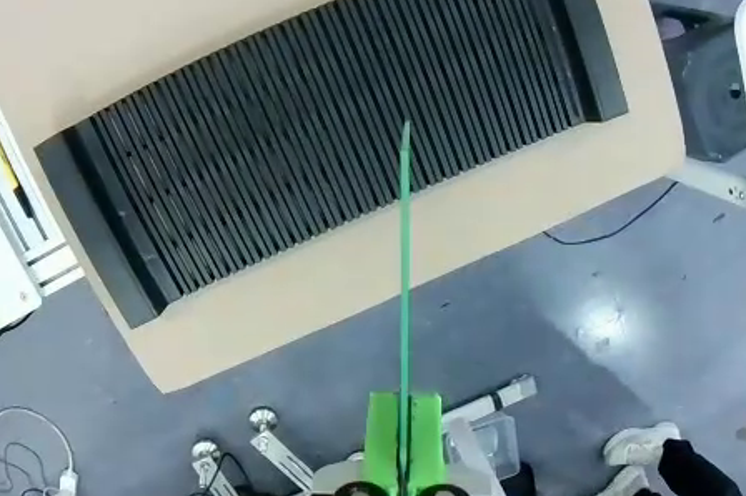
The span of the slotted rack from edge to edge is 17.6 cm.
The distance from the camera to the slotted rack is 48.4 cm.
